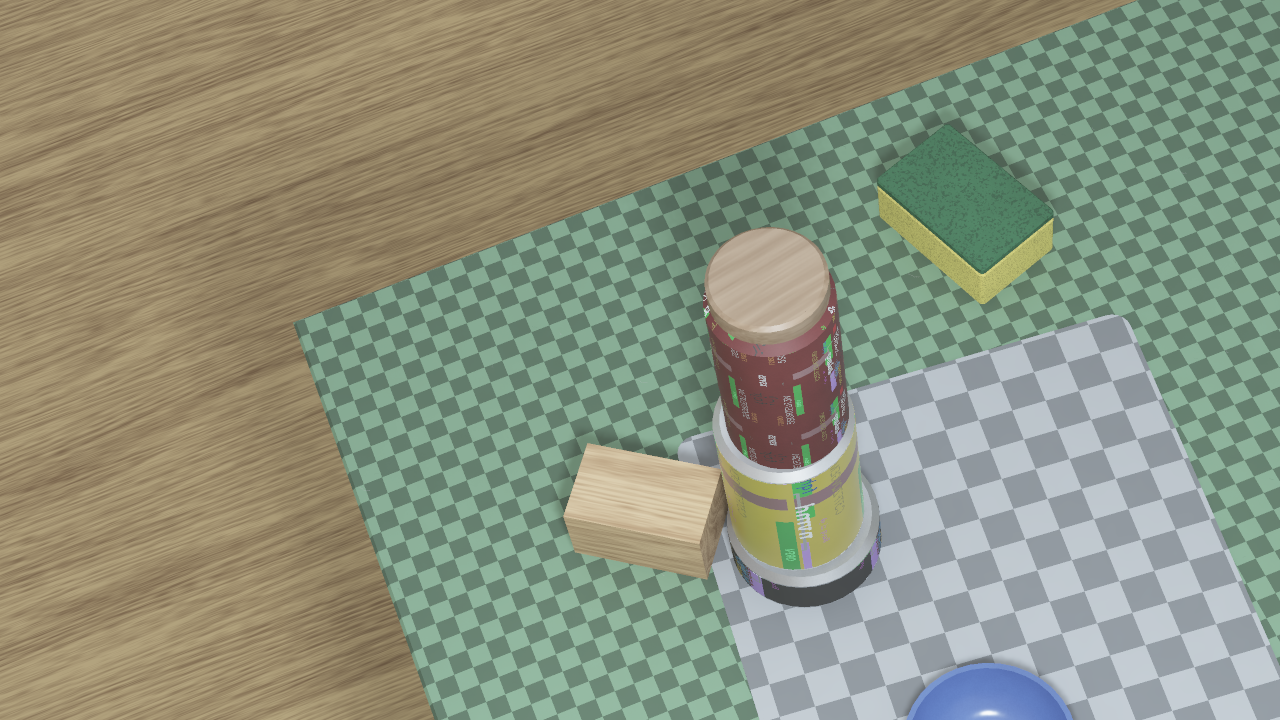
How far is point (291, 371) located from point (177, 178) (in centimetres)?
25.7

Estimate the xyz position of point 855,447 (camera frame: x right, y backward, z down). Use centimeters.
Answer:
(11.2, -130.6, 4.6)

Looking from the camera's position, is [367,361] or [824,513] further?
[367,361]

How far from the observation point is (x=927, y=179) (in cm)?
148.6

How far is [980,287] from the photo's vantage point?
146.7cm

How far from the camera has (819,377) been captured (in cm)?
120.8

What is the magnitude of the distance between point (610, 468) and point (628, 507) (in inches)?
1.07

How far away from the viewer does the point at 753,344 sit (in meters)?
1.18

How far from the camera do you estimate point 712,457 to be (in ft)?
4.77

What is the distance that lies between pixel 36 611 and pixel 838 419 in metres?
1.12

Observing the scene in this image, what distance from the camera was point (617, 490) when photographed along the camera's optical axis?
4.588ft

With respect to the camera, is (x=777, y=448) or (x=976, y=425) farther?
(x=976, y=425)

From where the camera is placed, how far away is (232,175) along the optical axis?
7.808ft

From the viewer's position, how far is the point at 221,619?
2139mm

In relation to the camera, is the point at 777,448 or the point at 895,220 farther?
the point at 895,220

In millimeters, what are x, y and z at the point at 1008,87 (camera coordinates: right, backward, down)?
(230, -1562, -170)

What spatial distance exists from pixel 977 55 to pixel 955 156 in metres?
0.88
